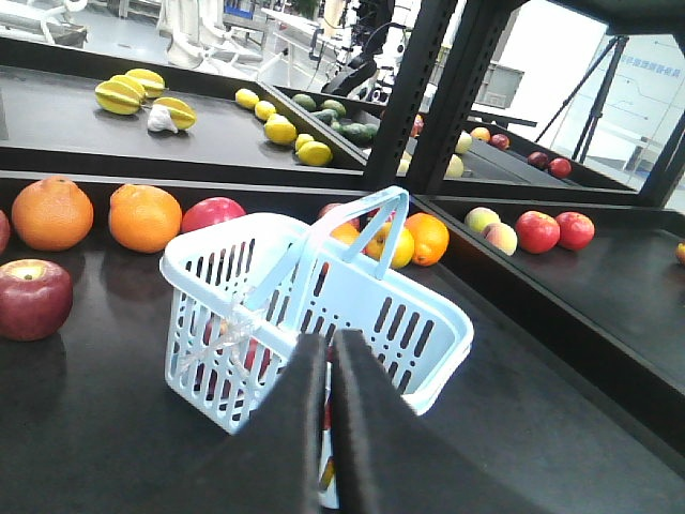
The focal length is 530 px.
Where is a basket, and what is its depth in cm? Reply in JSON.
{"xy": [270, 288], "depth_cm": 40.9}
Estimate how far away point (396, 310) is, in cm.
54.9
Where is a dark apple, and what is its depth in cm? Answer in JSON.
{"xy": [36, 289], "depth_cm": 50.7}
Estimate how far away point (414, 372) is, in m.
0.55
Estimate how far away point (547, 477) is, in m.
0.57
